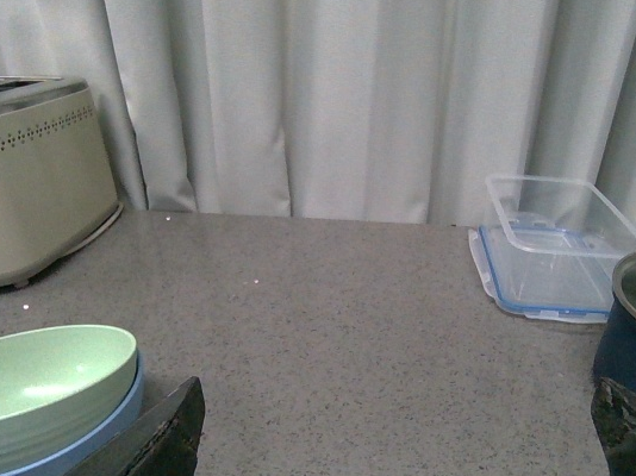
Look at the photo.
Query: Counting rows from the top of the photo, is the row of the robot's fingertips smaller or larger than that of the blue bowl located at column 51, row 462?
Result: Smaller
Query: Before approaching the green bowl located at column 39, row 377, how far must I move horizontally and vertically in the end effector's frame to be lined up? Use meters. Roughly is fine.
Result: Left 0.23 m; down 0.16 m
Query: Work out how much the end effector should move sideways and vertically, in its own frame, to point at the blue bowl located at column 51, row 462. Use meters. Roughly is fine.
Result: Left 0.17 m; down 0.14 m
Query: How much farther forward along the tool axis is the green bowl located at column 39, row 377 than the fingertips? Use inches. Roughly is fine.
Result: 7 in
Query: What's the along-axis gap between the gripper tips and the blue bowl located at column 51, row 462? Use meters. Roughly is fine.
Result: 0.09 m
